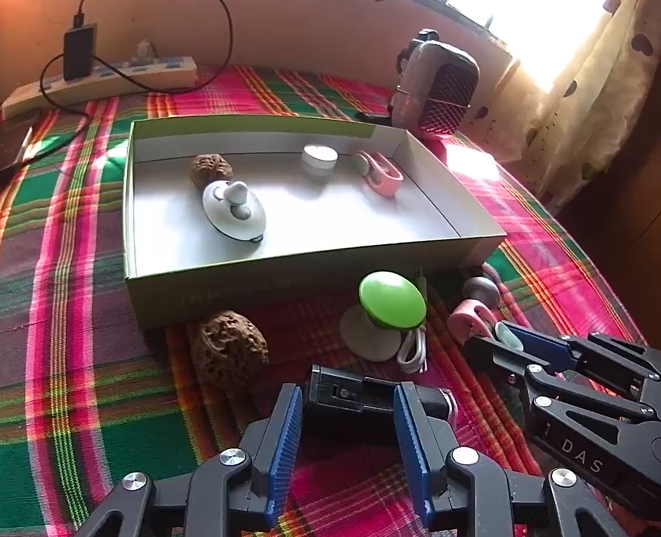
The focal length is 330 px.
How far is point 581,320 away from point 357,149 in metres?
0.267

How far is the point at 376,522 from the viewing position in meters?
0.105

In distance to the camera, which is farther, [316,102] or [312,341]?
[316,102]

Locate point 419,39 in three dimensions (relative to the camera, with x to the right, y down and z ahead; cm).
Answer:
(10.6, -29.7, 34.3)

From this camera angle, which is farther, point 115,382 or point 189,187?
point 189,187

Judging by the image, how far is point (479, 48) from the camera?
56.6cm

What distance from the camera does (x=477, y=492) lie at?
55mm

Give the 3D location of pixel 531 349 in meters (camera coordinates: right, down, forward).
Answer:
(0.117, 0.045, 0.166)

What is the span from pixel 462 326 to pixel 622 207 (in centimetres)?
97.2

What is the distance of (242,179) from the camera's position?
0.226m

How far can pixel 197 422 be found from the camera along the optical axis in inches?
4.55

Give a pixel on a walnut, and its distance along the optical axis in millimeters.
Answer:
[229,347], 116 millimeters

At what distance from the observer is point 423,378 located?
16.1 centimetres

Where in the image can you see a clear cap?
(320, 158)

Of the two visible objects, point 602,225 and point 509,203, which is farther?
point 602,225

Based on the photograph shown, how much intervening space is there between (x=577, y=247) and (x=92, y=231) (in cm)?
52.7

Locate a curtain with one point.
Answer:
(597, 74)

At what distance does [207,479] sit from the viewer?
0.205ft

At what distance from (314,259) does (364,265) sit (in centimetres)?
3.3

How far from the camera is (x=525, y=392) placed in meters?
0.126

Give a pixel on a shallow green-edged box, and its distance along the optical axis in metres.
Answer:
(251, 286), 0.144 metres
